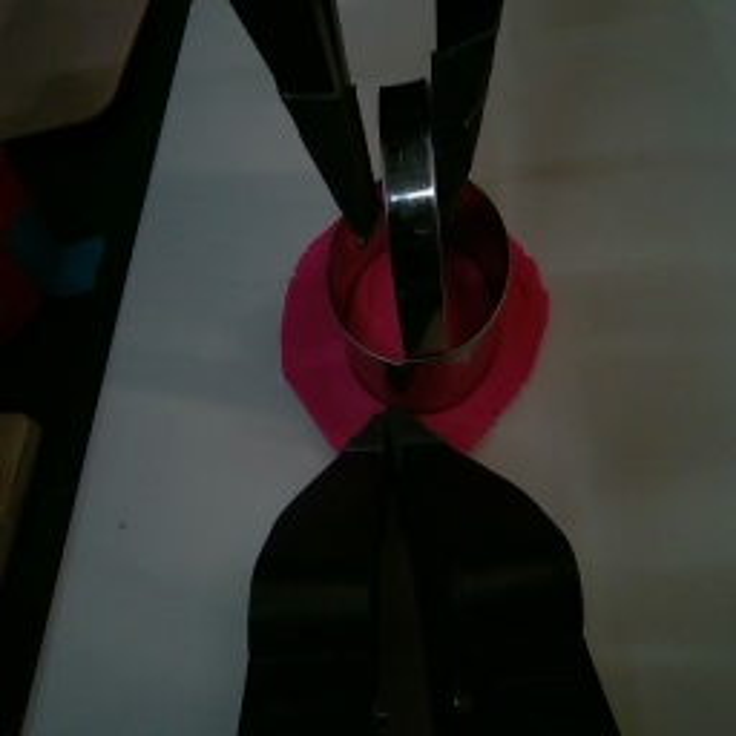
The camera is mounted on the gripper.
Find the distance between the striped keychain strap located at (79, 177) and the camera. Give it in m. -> I can't answer that: there isn't a striped keychain strap in the photo.
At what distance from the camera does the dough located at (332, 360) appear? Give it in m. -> It's roughly 0.150 meters from the lens.
